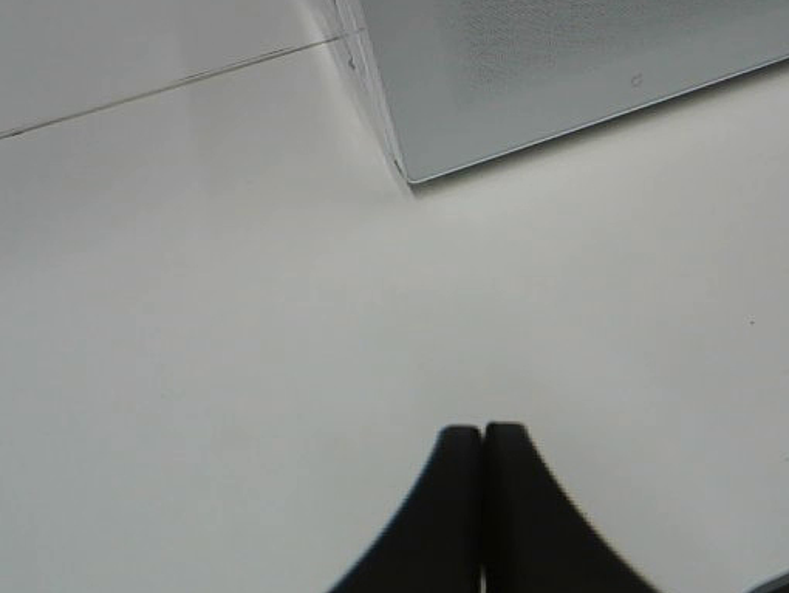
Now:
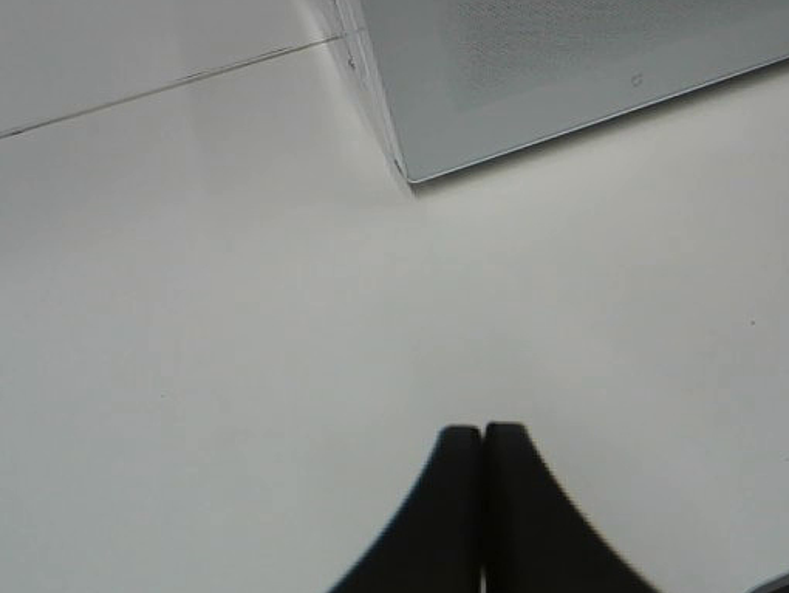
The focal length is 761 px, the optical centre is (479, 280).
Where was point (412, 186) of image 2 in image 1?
[412, 187]
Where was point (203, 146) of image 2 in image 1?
[203, 146]
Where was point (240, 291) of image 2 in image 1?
[240, 291]
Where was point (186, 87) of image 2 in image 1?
[186, 87]
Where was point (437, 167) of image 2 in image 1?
[436, 167]
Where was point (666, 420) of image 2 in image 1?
[665, 420]
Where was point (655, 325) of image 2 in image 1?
[654, 325]
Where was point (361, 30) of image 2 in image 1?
[360, 30]
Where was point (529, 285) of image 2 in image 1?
[529, 285]
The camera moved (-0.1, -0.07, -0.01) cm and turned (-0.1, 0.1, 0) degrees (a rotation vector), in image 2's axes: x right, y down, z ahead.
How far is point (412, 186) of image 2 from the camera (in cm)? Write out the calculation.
In image 1: (412, 187)
Lens distortion: small
With the camera's turn undone = (412, 187) rotated by (0.1, -0.1, 0) degrees = (411, 186)
Disparity in x = 411 - 412 = -1 px, too small to triangulate
Depth ≈ 54.1 cm
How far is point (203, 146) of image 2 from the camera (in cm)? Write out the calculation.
In image 1: (203, 146)
Lens distortion: small
With the camera's turn undone = (203, 146) rotated by (0.1, -0.1, 0) degrees = (201, 145)
Disparity in x = 201 - 203 = -2 px, too small to triangulate
Depth ≈ 60.7 cm
